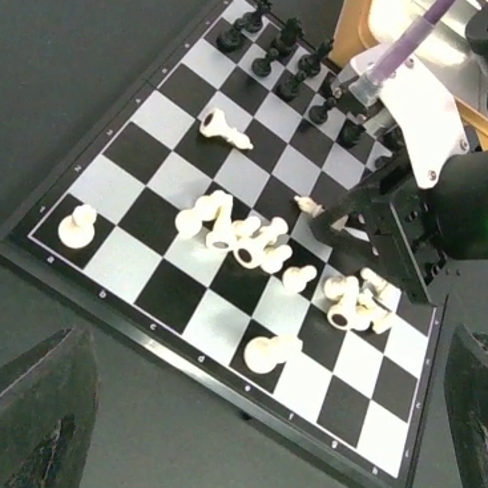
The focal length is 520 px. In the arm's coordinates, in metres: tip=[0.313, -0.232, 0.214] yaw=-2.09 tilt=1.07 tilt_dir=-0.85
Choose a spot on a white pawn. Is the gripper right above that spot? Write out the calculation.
White pawn: at (79, 228)
Spot straight below the gripper: (62, 433)
Gap right in the image: about -0.015 m (measured in the arm's xy plane; from this camera angle, the point appears right of the landing spot)
Gap up in the image: about 0.095 m
Image right, in the arm's axes = (cos(yaw), sin(yaw)) = (cos(-2.09), sin(-2.09)) = (-0.496, -0.868)
Image up, in the arm's axes = (-sin(yaw), cos(yaw)) = (0.868, -0.496)
Move = gap right * image right + gap up * image up = -0.015 * (-0.496, -0.868) + 0.095 * (0.868, -0.496) = (0.090, -0.034) m
Goal = tip + move = (0.313, -0.232) + (0.090, -0.034) = (0.403, -0.266) m
Distance to move = sqrt(0.090^2 + (-0.034)^2) = 0.096 m
Lined up (within 0.02 m)? 0.096 >= 0.02, so no
